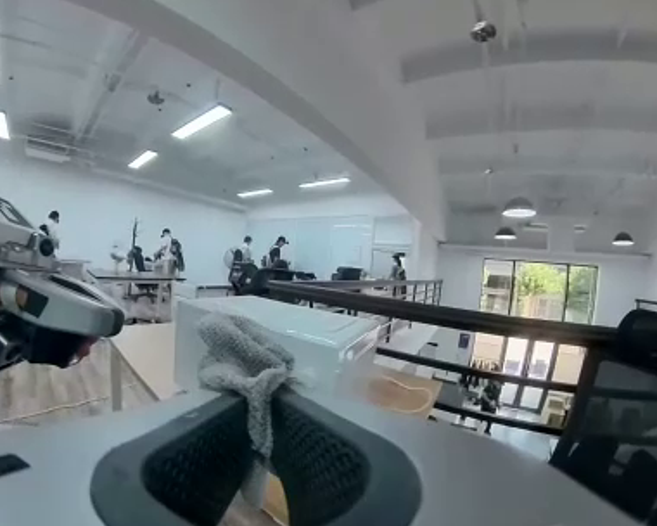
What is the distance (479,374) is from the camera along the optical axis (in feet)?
3.35

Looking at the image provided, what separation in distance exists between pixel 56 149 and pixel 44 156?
0.32 m

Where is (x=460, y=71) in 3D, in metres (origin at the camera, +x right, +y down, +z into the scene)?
(1.745, -2.304, 2.763)

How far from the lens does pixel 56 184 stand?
11.091 feet

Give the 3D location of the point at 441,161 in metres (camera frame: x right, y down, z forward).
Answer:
(2.411, -2.059, 5.241)

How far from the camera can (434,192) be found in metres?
5.39

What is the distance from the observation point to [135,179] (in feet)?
15.25

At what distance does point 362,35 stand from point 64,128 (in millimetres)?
5647

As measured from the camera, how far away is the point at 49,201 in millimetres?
3302

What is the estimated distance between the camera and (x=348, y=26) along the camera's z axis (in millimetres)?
1959

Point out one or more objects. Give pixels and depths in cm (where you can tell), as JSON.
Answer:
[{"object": "microwave", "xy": [305, 327], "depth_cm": 54.1}, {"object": "small grey cloth", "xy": [241, 357]}]

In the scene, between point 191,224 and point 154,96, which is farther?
point 191,224

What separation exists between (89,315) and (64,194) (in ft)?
20.78

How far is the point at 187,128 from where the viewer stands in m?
2.94

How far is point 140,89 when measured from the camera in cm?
284.7

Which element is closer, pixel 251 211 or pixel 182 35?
pixel 182 35

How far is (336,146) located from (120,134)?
497.2 cm

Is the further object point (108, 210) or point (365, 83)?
point (108, 210)
